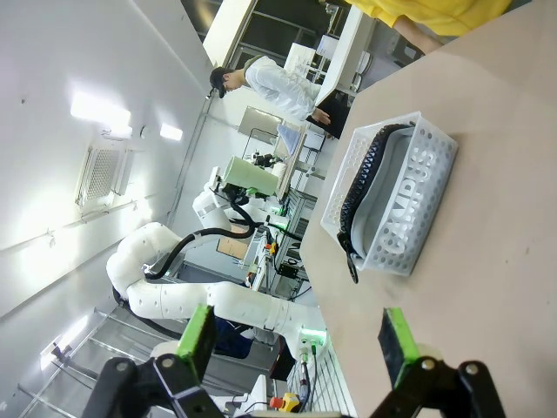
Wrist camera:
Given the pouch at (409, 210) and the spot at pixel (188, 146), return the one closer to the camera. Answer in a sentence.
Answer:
In this photo, of the pouch at (409, 210) and the spot at pixel (188, 146), the one closer to the camera is the pouch at (409, 210).
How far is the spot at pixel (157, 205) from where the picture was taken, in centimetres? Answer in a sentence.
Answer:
Measured from the camera, the spot at pixel (157, 205) is 456.7 cm away.
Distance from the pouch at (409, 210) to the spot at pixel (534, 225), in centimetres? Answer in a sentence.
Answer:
From the spot at pixel (534, 225) to the pouch at (409, 210) it is 17.4 cm.
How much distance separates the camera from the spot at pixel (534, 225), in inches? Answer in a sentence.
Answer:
The camera is separated from the spot at pixel (534, 225) by 8.3 in.
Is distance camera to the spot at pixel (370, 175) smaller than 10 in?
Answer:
no
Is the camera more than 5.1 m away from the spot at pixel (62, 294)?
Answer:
no
